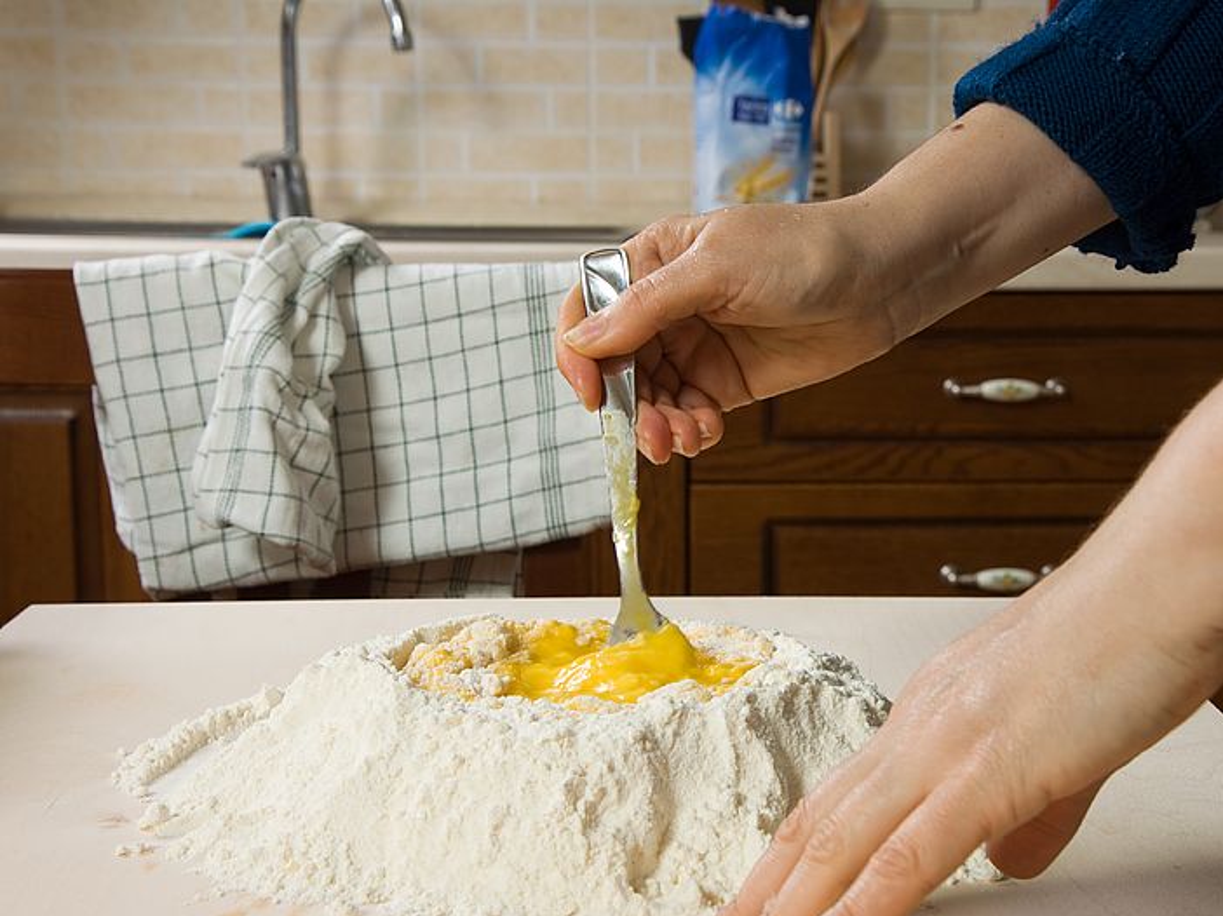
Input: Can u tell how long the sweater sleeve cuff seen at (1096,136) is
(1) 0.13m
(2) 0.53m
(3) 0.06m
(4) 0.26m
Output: 1
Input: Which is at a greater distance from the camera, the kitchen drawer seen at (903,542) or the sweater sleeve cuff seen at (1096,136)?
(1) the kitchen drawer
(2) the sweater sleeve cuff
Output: 1
